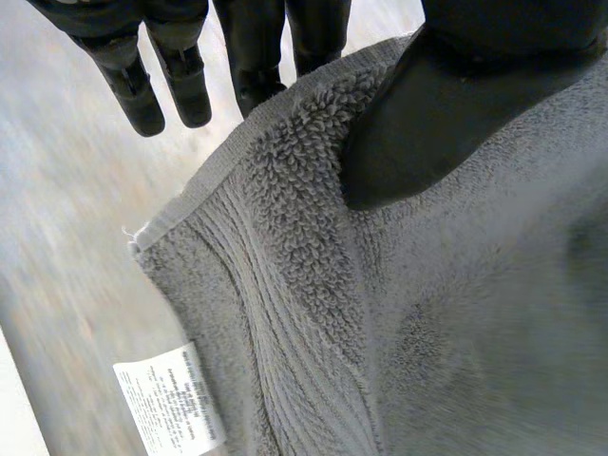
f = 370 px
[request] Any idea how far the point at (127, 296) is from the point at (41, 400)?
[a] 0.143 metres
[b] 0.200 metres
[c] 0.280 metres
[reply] b
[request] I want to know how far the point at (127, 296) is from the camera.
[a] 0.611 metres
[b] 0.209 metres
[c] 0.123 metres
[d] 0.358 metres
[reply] a
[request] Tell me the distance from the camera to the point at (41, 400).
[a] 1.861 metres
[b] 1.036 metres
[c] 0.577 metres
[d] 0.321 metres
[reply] c
